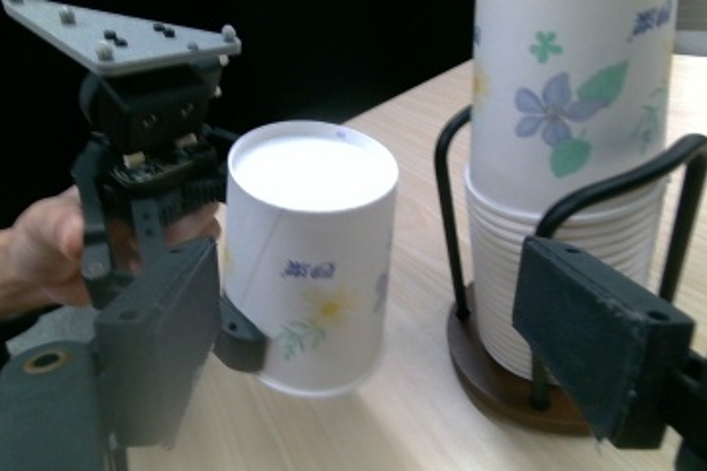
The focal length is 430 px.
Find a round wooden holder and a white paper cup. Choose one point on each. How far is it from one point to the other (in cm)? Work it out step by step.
Round wooden holder: pixel (499, 389), depth: about 20.7 cm
White paper cup: pixel (313, 173), depth: about 13.2 cm
Gap across the image: about 12.9 cm
Depth gap = 20.7 - 13.2 = 7.5 cm
Straight-line distance = sqrt(gap across the image^2 + depth gap^2) = sqrt(12.9^2 + 7.5^2) = 14.9 cm
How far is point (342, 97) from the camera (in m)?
0.79
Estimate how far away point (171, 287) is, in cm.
7.2
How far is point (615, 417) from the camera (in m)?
0.07
